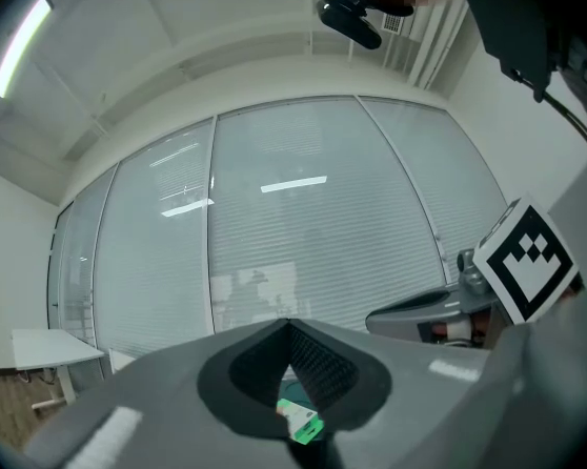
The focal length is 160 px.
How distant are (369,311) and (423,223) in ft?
1.585

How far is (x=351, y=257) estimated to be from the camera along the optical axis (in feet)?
2.002

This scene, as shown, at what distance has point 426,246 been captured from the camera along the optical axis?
605 mm

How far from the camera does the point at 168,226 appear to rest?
27.03 inches

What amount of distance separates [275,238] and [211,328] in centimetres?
45.8

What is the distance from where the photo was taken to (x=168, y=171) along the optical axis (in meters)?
0.803

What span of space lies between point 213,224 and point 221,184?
0.721 feet

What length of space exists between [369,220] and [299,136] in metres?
0.599

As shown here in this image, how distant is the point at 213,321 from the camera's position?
0.548 m

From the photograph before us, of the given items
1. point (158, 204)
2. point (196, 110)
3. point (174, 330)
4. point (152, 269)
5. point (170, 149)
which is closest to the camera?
point (174, 330)

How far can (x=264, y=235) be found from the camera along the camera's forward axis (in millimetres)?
654

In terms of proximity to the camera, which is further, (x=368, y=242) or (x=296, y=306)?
(x=368, y=242)

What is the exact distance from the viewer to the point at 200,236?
26.08 inches

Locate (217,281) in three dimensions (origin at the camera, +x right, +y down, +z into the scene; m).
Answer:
(-0.317, 0.195, 0.603)

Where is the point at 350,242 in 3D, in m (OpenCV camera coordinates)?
(0.233, 0.032, 0.628)

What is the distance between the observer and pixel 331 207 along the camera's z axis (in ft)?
2.225
